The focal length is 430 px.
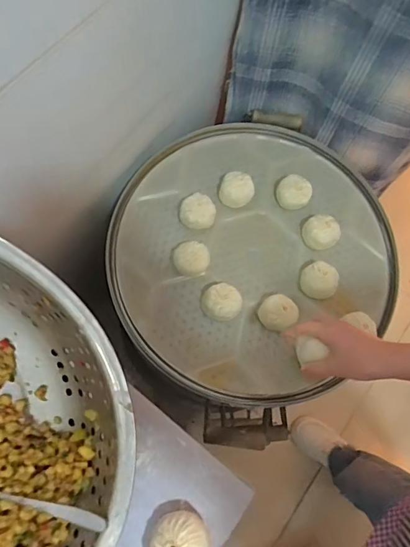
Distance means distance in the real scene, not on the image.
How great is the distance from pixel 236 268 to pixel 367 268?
0.257 metres

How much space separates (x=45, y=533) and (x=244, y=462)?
1207 mm

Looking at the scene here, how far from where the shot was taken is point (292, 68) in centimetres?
87.5

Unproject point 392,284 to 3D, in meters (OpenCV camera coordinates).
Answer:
(0.360, 0.022, 0.835)

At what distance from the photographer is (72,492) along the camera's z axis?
0.404 meters

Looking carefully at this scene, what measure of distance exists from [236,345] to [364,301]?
0.870 feet

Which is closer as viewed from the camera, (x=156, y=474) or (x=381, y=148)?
(x=156, y=474)

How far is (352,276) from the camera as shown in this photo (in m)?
0.852

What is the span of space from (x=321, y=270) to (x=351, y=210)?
0.561 ft

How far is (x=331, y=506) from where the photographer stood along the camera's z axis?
1224 mm

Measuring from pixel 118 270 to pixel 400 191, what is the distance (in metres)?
1.050

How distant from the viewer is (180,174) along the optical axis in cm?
85.8

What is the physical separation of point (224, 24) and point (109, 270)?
0.508m

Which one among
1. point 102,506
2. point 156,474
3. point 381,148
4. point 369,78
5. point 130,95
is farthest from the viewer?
point 381,148

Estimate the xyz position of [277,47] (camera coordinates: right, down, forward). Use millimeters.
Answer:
(140, -433, 835)

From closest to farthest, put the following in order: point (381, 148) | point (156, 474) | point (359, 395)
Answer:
1. point (156, 474)
2. point (381, 148)
3. point (359, 395)

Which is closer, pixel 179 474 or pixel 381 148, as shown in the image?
pixel 179 474

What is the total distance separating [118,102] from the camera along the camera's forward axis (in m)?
0.695

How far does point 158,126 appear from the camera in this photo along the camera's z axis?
32.57 inches

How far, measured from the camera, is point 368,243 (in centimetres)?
85.9

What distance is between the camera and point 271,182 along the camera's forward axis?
0.878 meters

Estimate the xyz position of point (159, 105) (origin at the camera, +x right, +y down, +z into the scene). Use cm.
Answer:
(-8.3, -30.5, 79.0)

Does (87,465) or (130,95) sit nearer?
(87,465)
